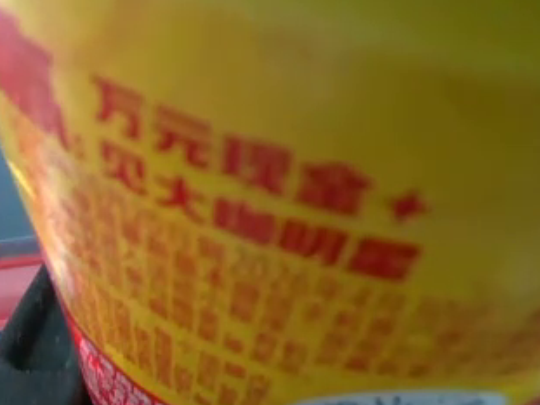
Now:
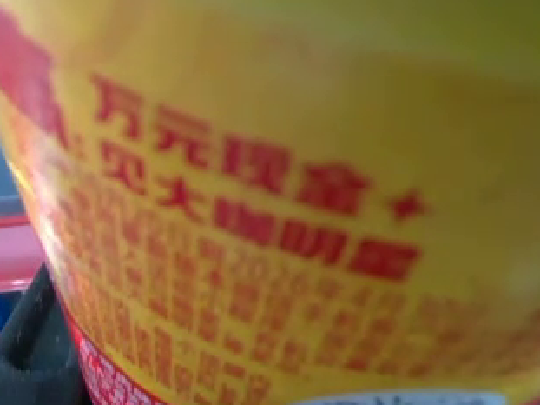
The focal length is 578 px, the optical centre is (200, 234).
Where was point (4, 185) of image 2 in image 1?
[16, 227]
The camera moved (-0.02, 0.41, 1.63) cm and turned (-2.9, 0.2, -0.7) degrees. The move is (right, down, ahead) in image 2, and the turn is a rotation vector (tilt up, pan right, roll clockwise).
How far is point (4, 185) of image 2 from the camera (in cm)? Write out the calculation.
Match in image 1: (16, 227)
Lens distortion: small
Without the rotation = (16, 227) rotated by (2.9, -0.2, 0.7) degrees = (14, 195)
Shift in x = 14 - 4 = 10 px
Pixels from centre = 14 - 200 = -186 px
Depth = (focal length · move right - pixels from centre · move ahead) / shift = (578 · (-0.02) - (-186) · 1.63) / 10 = (-11.56 - (-303.18)) / 10 = 291.62 / 10 = 29.2 cm
